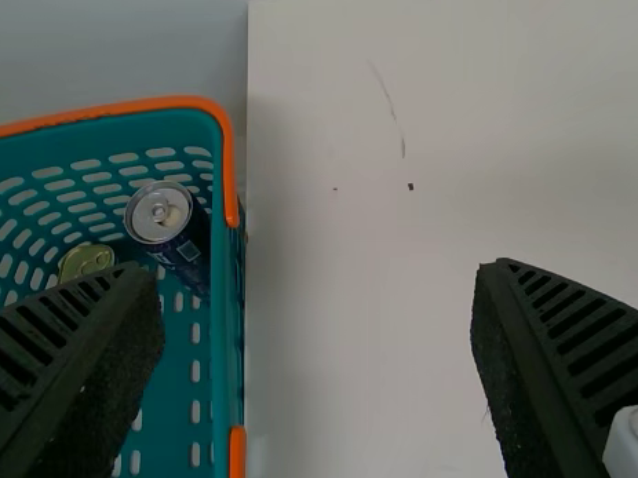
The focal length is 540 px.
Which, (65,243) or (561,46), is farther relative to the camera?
(65,243)

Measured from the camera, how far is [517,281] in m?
0.11

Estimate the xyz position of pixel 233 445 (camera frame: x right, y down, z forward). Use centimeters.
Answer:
(-4.5, 10.9, 28.8)

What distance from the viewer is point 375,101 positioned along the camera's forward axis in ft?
1.45

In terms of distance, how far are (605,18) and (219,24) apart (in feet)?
1.17

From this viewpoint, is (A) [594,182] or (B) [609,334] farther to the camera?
(A) [594,182]

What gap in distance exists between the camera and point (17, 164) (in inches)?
18.07

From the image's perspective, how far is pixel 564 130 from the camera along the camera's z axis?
0.40m

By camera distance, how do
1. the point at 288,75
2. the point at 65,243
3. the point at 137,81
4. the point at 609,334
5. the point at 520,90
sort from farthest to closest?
1. the point at 137,81
2. the point at 65,243
3. the point at 288,75
4. the point at 520,90
5. the point at 609,334

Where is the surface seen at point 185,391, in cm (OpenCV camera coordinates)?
(-12.4, 14.3, 51.5)

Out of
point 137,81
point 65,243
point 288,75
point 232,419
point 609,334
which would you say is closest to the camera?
point 609,334

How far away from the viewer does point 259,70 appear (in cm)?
47.3

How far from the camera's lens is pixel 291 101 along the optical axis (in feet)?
1.49

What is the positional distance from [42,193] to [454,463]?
1.343 ft

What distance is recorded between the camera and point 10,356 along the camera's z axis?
8.8 centimetres

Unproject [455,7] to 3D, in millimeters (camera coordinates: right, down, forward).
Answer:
(122, -206, 466)

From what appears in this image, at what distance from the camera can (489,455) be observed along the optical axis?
0.32 metres

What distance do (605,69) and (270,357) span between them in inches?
13.65

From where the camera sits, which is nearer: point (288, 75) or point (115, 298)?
point (115, 298)

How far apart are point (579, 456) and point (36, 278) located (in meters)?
0.54

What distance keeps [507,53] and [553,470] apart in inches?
17.00

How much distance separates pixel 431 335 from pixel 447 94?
19.9cm

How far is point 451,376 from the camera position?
346 millimetres
